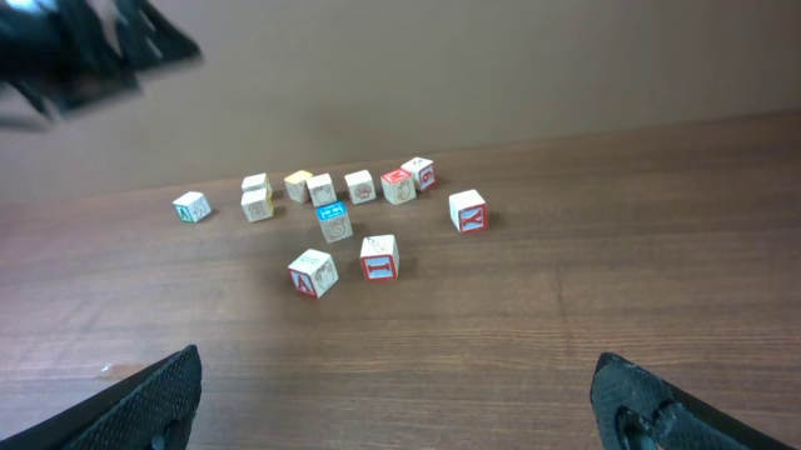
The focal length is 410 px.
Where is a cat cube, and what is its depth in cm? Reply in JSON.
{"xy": [468, 205], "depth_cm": 40.0}
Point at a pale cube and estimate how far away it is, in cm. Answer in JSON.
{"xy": [396, 180], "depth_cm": 47.7}
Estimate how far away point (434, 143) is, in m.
0.592
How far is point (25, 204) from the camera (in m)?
0.727
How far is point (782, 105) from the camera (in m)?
0.510
